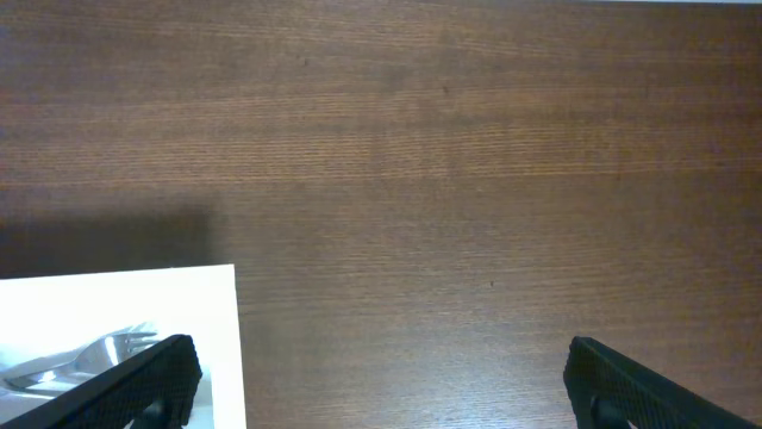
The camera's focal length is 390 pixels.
- Measure the sideways offset of the fork from the jaws.
- left: 18.7 centimeters
- How far from the camera would you say the fork is?
- about 27.0 centimeters
